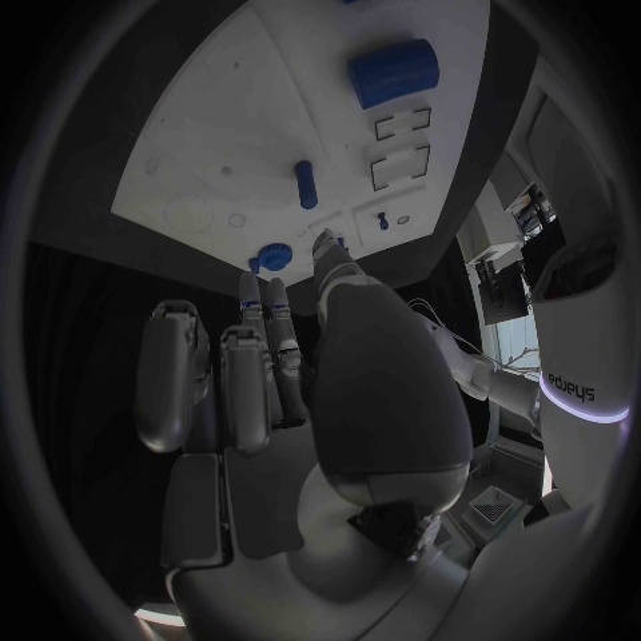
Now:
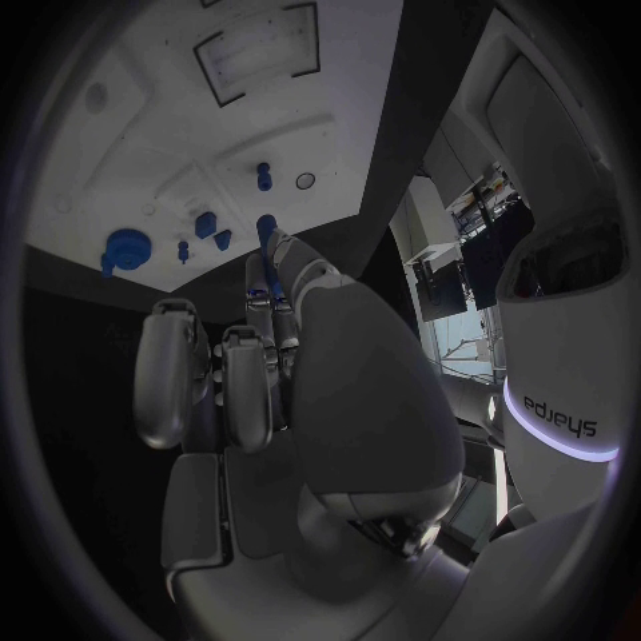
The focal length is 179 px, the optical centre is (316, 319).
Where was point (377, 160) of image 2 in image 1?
[447, 203]
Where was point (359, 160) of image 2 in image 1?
[436, 205]
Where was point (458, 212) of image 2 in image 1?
[517, 213]
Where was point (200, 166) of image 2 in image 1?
[345, 212]
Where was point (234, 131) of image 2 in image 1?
[369, 195]
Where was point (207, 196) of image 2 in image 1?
[342, 229]
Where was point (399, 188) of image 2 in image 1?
[462, 215]
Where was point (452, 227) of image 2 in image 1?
[512, 227]
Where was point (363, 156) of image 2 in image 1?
[439, 203]
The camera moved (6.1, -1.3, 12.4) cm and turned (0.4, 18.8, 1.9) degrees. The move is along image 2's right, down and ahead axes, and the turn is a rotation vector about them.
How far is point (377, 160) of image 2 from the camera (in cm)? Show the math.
Same point in image 1: (447, 203)
Lens distortion: too large to triangulate
Depth by eye ≈ 17.9 cm
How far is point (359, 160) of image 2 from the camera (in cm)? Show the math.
Same point in image 1: (436, 205)
Lens distortion: too large to triangulate
Depth by eye ≈ 17.4 cm
